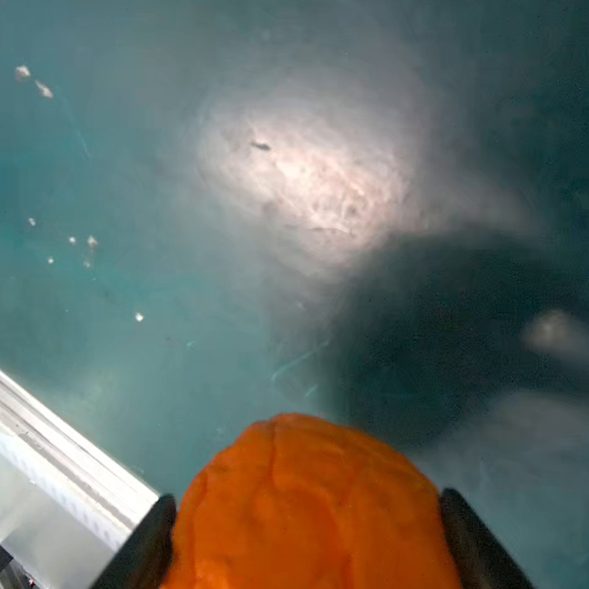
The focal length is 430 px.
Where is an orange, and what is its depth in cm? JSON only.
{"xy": [312, 588], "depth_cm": 6.7}
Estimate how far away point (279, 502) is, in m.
0.08
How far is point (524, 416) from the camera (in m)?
0.10
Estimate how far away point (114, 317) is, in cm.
17.4
